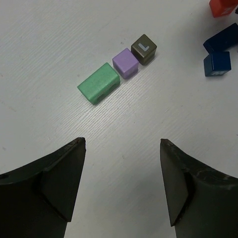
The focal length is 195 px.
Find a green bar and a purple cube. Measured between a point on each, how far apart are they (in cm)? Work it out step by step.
Green bar: at (99, 83), depth ≈ 28.9 cm
Purple cube: at (125, 63), depth ≈ 29.0 cm
Gap across the image ≈ 4.8 cm
Depth gap = 29.0 - 28.9 = 0.1 cm
Distance = sqrt(gap across the image^2 + depth gap^2) = sqrt(4.8^2 + 0.1^2) = 4.8 cm
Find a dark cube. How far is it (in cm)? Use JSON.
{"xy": [144, 49], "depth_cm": 29.3}
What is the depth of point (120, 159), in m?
0.309
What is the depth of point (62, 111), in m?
0.314
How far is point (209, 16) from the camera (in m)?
0.328
